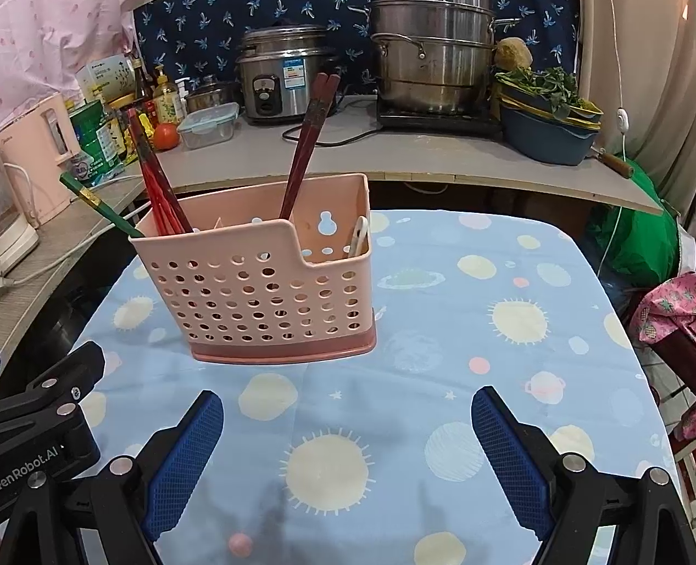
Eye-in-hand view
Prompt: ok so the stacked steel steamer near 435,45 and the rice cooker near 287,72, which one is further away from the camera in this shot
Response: the rice cooker

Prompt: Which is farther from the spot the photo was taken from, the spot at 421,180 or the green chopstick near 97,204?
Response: the spot at 421,180

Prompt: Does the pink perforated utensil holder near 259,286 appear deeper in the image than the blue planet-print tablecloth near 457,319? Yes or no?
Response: no

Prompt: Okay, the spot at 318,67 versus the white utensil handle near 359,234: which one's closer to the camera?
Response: the white utensil handle near 359,234

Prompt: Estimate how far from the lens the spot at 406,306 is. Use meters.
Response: about 0.345 m

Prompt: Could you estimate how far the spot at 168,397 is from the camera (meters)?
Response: about 0.279 m

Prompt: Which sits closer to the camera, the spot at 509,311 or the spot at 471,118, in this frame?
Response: the spot at 509,311

